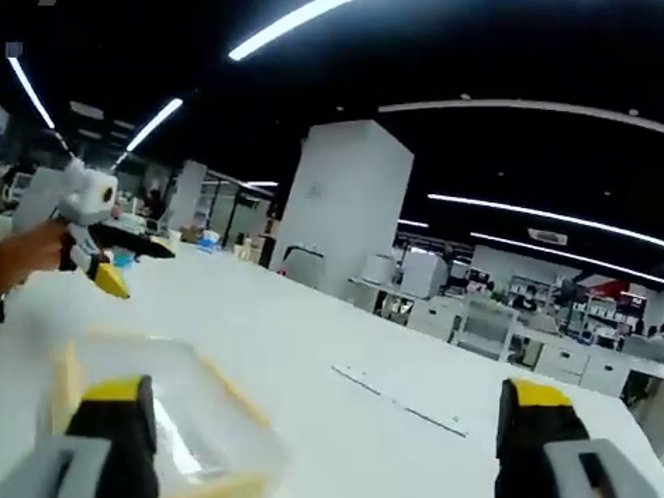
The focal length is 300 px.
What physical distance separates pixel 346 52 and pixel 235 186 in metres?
4.059

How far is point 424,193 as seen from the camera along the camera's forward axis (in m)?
5.300

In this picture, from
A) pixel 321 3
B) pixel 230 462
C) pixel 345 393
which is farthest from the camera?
pixel 321 3

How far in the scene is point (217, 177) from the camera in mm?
5786

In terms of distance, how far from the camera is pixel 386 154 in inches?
140.86

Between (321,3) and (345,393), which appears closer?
(345,393)

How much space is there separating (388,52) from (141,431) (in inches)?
112.68

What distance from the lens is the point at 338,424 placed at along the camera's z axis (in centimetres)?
33.6

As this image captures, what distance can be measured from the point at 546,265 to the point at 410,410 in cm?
640.1

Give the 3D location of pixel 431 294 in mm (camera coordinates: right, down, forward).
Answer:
(908, 414, 2587)

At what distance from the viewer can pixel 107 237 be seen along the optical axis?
1.090 feet

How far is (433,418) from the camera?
392mm

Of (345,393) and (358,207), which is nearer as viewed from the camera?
(345,393)

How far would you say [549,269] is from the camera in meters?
5.005

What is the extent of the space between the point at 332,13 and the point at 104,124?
20.058ft

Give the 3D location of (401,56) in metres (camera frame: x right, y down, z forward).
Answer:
(0.635, -1.725, 2.208)

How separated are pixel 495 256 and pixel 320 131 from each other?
4.614m

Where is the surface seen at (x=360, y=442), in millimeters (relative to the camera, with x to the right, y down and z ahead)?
(36, 233, 302)

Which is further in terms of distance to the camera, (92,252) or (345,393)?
(345,393)

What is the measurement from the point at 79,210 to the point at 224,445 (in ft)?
1.042

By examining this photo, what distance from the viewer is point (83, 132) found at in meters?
4.607

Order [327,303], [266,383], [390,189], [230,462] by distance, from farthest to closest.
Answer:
[390,189] → [327,303] → [266,383] → [230,462]

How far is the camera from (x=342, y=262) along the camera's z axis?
3271mm
